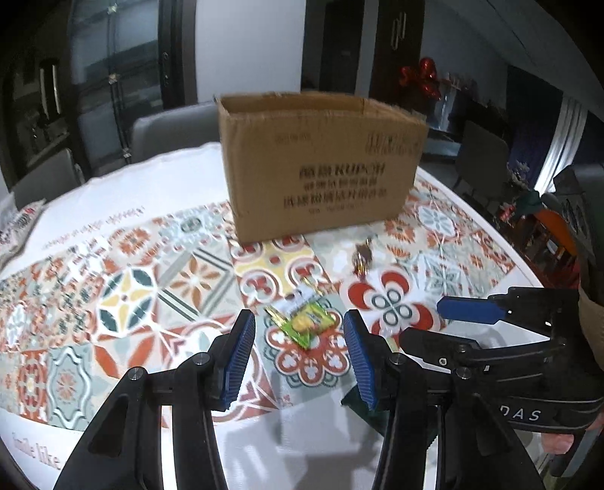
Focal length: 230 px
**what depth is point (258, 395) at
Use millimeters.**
About 157 mm

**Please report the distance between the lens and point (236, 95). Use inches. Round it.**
About 10 in

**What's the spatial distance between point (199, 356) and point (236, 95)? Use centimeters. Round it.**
About 31 cm

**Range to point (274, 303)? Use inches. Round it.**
About 9 in

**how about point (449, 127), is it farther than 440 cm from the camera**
No

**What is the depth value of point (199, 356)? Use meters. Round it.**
About 0.08 m

